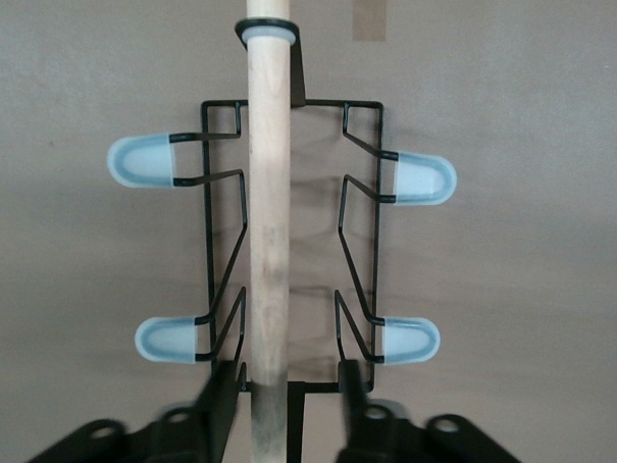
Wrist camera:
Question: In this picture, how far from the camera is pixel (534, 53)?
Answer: around 11.0 inches

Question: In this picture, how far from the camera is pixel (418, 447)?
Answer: around 4.2 inches

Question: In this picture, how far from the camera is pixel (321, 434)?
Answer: around 13.2 inches

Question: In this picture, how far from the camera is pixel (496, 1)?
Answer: around 10.8 inches

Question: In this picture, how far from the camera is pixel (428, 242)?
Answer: around 12.0 inches

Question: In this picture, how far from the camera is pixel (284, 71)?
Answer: around 4.9 inches

